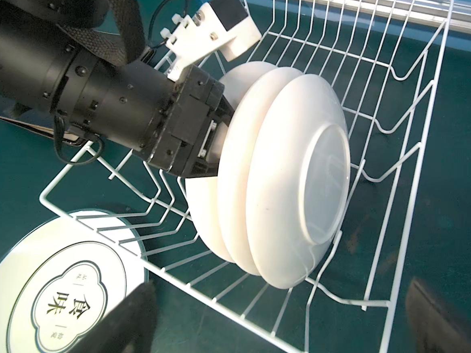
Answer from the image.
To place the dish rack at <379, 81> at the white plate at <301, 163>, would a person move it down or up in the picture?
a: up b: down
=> b: down
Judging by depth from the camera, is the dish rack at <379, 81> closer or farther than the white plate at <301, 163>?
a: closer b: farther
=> b: farther
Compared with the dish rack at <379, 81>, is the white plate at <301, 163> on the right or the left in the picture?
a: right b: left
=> b: left
